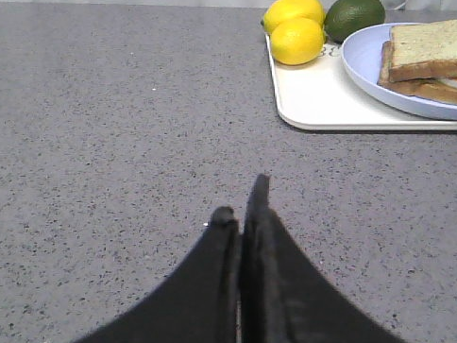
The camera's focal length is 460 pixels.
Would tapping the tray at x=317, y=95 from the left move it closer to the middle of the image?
no
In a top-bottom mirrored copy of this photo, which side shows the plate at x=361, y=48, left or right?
right
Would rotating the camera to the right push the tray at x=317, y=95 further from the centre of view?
no
